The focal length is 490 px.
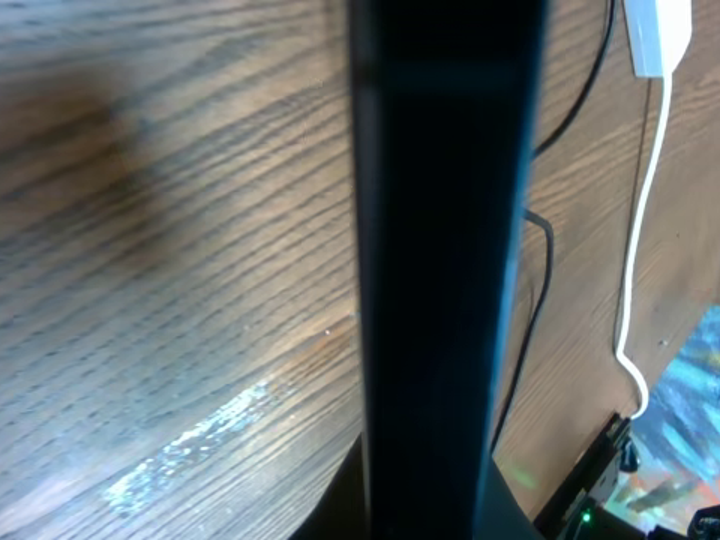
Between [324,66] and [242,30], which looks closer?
[242,30]

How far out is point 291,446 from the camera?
0.793 feet

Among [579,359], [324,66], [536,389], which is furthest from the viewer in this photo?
[579,359]

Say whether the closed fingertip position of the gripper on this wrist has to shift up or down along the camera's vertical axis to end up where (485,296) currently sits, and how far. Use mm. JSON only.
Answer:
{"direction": "up", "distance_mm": 31}

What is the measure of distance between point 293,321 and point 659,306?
1.831 ft

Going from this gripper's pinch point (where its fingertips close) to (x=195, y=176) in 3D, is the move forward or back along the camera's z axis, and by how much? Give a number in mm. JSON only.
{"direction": "forward", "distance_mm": 83}

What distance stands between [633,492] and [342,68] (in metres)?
1.388

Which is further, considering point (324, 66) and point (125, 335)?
point (324, 66)

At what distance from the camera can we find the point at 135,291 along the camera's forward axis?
175mm

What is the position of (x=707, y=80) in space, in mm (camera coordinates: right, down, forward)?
(381, -209, 503)

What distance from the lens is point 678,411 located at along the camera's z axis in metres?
0.995

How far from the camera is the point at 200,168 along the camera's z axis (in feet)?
0.586

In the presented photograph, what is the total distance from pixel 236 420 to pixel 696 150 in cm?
59.0

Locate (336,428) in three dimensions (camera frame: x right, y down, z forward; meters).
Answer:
(-0.012, 0.084, 0.260)

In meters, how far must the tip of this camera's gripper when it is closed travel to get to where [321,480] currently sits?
0.187

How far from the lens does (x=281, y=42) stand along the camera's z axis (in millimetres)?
186

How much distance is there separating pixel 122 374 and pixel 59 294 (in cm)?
3.6

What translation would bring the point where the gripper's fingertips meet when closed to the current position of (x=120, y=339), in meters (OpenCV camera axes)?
(-0.090, -0.010, 0.081)

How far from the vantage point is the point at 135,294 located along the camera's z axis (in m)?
0.175

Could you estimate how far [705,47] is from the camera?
478mm

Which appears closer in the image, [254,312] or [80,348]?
[80,348]

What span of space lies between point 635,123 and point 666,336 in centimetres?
38.9

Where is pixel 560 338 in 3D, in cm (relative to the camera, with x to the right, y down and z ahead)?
(17.7, 6.0, 41.7)

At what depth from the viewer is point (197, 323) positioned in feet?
0.633

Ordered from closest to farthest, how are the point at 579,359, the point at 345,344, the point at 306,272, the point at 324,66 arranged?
the point at 324,66, the point at 306,272, the point at 345,344, the point at 579,359

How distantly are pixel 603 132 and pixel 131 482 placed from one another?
15.20 inches

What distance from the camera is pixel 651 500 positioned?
1.170 meters
